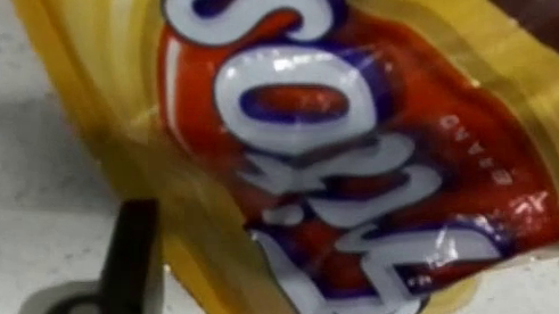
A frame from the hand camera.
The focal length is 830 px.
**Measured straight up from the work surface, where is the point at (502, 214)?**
about 2.7cm

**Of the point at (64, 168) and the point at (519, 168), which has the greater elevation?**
the point at (519, 168)

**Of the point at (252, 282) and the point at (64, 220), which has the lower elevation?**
the point at (64, 220)

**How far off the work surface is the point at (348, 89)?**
about 2.1cm

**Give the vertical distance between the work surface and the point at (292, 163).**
about 2.2cm

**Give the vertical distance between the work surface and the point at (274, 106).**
about 2.0cm

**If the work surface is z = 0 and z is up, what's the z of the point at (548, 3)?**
about 2.0cm

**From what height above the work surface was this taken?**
about 11.8cm

